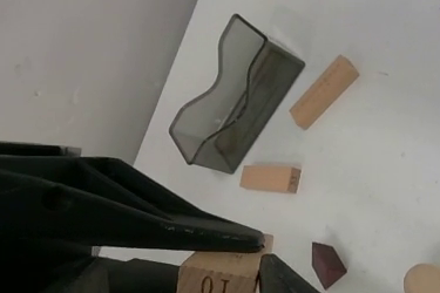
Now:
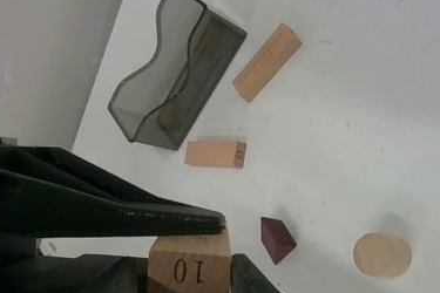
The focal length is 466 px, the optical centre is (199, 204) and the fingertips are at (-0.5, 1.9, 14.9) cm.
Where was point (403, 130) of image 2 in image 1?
out of view
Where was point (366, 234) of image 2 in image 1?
[417, 265]
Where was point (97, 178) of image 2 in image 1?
[148, 191]
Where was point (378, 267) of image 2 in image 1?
out of view
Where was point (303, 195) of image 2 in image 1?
[355, 222]
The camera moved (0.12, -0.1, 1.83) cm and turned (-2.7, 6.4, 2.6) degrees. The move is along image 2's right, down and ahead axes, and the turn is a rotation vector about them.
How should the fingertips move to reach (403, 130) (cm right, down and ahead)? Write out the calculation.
Match in image 1: out of view, so can't triangulate
Depth by eye ~ 33.9 cm
Right of the camera ~ 15.0 cm
Down from the camera ~ -5.5 cm
Offset = (right, down, depth) - fingertips = (15.0, -5.5, 33.9) - (-0.5, 1.9, 14.9) = (15.5, -7.4, 19.0) cm
Between the fingers? no
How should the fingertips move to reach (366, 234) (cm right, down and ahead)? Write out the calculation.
Match in image 1: (417, 265)
Lens distortion: small
Corrected for the turn = (417, 265) rotated by (2.7, -6.4, -2.6) degrees = (358, 232)
Parallax in x = 358 - 366 = -8 px, too small to triangulate
Depth by eye ~ 32.0 cm
Right of the camera = (x - centre x) * depth / focal length = (366 - 199) * 32.0 / 466 = 11.5 cm
Down from the camera = (y - centre y) * depth / focal length = (234 - 204) * 32.0 / 466 = 2.1 cm
Offset = (right, down, depth) - fingertips = (11.5, 2.1, 32.0) - (-0.5, 1.9, 14.9) = (12.0, 0.2, 17.1) cm
Between the fingers? no
